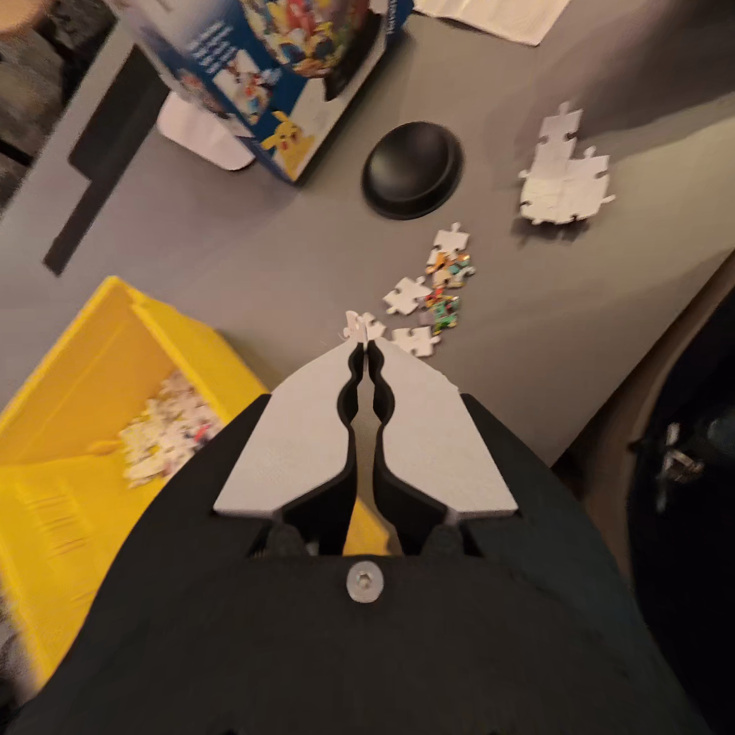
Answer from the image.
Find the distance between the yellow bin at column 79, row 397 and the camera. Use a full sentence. Relative to the camera, the yellow bin at column 79, row 397 sits at a depth of 27.7 centimetres.
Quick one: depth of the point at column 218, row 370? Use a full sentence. The point at column 218, row 370 sits 24.0 centimetres from the camera.
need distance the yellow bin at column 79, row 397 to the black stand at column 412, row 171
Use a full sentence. The 3D distance between the yellow bin at column 79, row 397 and the black stand at column 412, row 171 comes to 35.7 centimetres.
